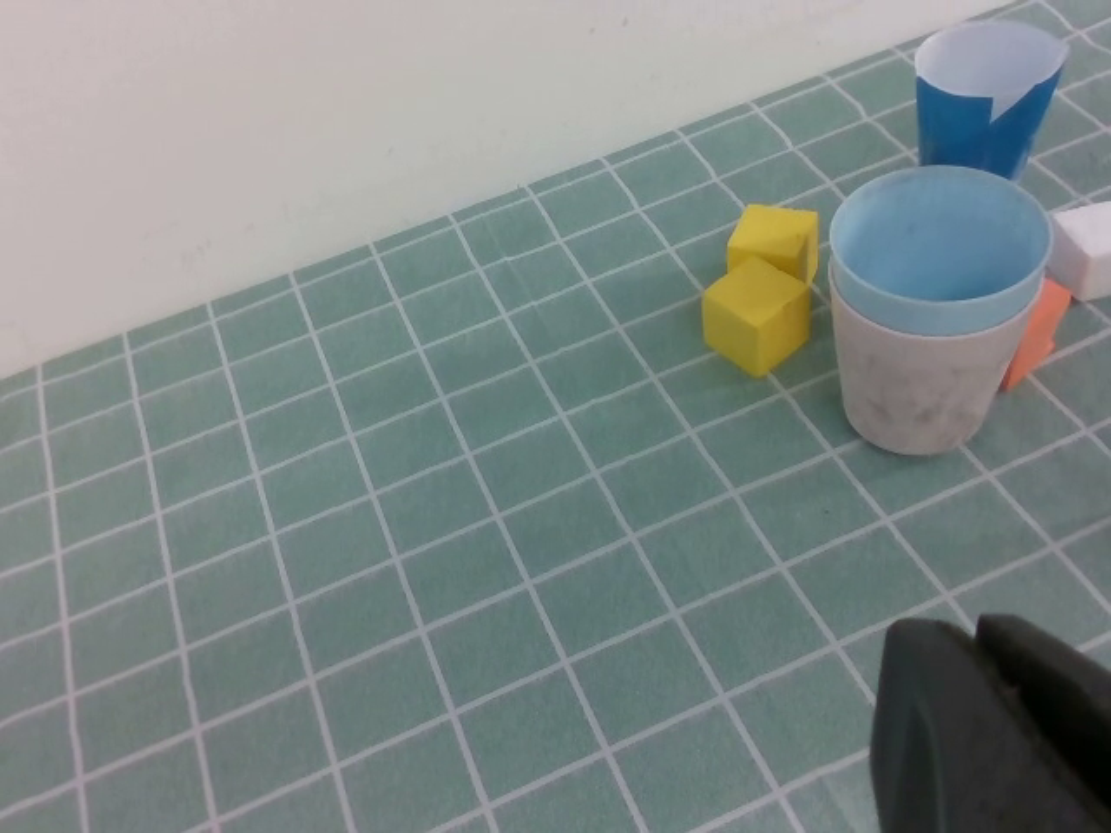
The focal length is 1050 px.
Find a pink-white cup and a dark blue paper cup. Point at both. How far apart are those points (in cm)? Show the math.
Pink-white cup: pixel (912, 391), depth: about 40.6 cm
Dark blue paper cup: pixel (988, 89), depth: about 42.5 cm
Gap in the image plane: about 12.6 cm
Depth gap = 42.5 - 40.6 = 1.9 cm
Distance = sqrt(gap in the image plane^2 + depth gap^2) = sqrt(12.6^2 + 1.9^2) = 12.7 cm
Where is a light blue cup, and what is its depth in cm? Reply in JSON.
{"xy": [938, 240], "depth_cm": 42.6}
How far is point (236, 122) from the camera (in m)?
0.55
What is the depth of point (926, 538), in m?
0.43
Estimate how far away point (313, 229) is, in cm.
60.6
